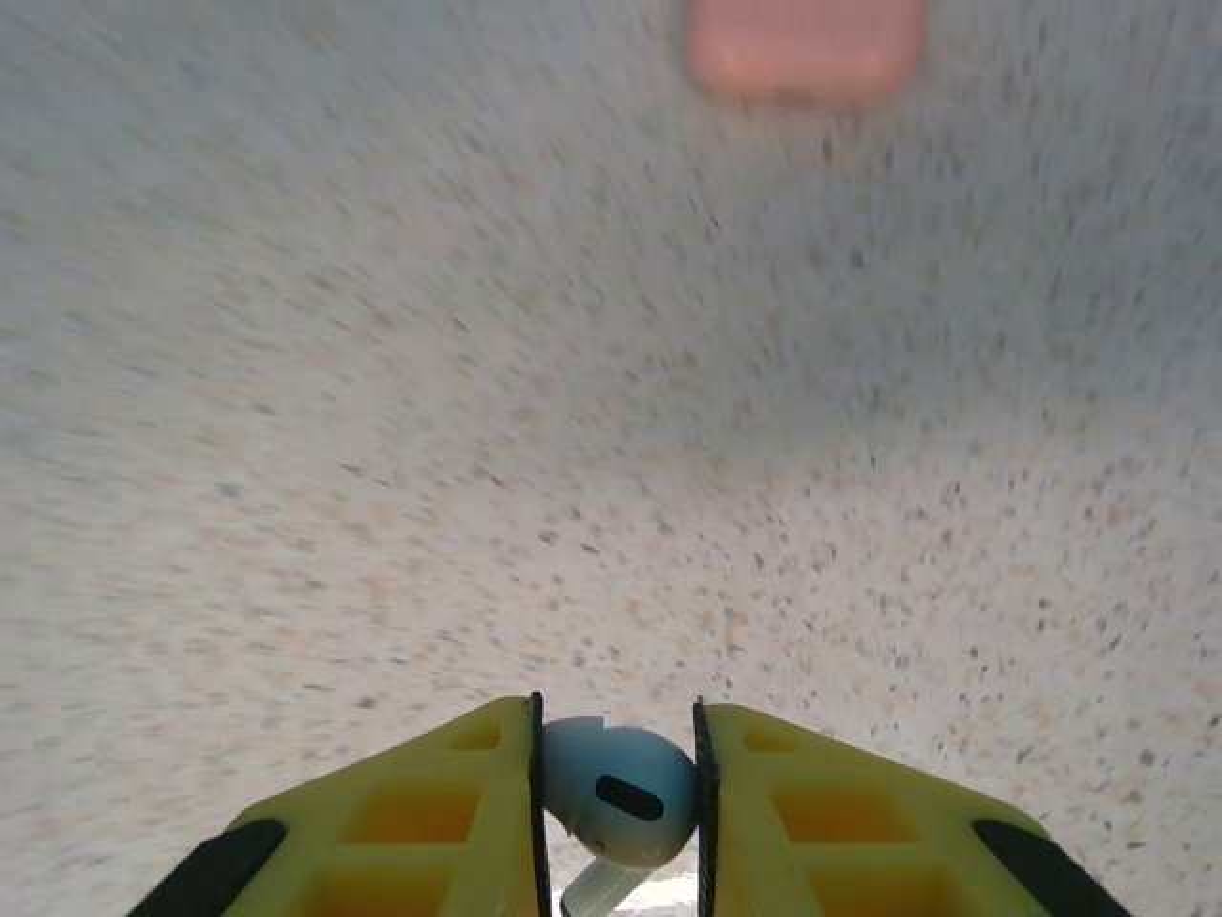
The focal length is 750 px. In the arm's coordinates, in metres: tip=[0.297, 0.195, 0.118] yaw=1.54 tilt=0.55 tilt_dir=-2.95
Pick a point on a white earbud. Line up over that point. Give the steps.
White earbud: at (621, 793)
Where the gripper would land: (624, 743)
Error right in the image ≈ 0.001 m
Error up in the image ≈ -0.003 m
Image right, in the arm's axes = (cos(yaw), sin(yaw)) = (cos(1.54), sin(1.54)) = (0.031, 1.000)
Image up, in the arm's axes = (-sin(yaw), cos(yaw)) = (-1.000, 0.031)
Move = error right × image right + error up × image up = 0.001 × (0.031, 1.000) + (-0.003) × (-1.000, 0.031) = (0.003, 0.001) m
Goal = tip + move = (0.297, 0.195) + (0.003, 0.001) = (0.300, 0.196) m
Distance to move = √(0.003² + 0.001²) = 0.003 m
Already lined up (within 0.02 m)? 0.003 < 0.02, so yes
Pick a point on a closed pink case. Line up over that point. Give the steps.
Closed pink case: at (806, 42)
Where the gripper would land: (624, 743)
Error right in the image ≈ 0.035 m
Error up in the image ≈ 0.144 m
Image right, in the arm's axes = (cos(yaw), sin(yaw)) = (cos(1.54), sin(1.54)) = (0.031, 1.000)
Image up, in the arm's axes = (-sin(yaw), cos(yaw)) = (-1.000, 0.031)
Move = error right × image right + error up × image up = 0.035 × (0.031, 1.000) + 0.144 × (-1.000, 0.031) = (-0.143, 0.039) m
Goal = tip + move = (0.297, 0.195) + (-0.143, 0.039) = (0.154, 0.234) m
Distance to move = √((-0.143)² + 0.039²) = 0.148 m
Already lined up (within 0.02 m)? 0.148 ≥ 0.02, so no
